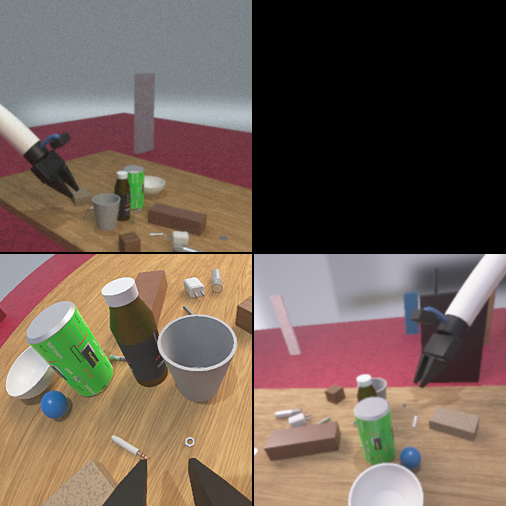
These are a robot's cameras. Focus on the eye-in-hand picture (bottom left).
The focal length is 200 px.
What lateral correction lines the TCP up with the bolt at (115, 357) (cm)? 6.6 cm left to line up with the bolt at (115, 357).
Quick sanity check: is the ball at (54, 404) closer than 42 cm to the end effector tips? yes
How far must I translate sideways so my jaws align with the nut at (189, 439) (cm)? Probably 2.8 cm right.
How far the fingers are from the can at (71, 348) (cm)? I estimate 14.9 cm.
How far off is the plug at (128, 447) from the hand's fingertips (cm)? About 8.3 cm.
